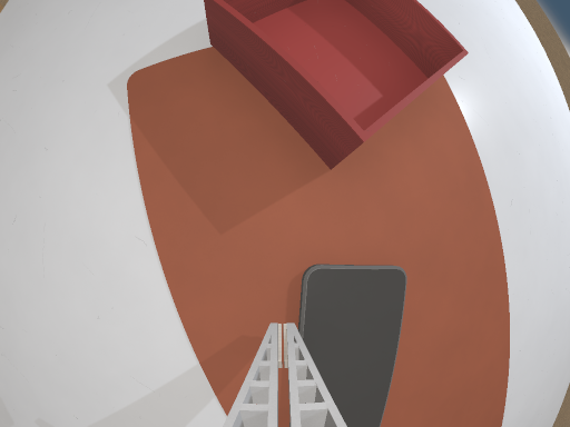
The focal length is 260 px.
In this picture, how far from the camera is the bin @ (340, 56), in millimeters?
~167 mm

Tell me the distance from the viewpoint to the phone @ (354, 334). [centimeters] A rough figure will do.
~14 cm

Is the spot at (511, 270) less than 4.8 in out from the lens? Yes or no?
No

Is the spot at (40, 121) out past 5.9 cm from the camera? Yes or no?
Yes

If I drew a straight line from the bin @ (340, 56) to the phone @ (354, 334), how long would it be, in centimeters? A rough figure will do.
~19 cm

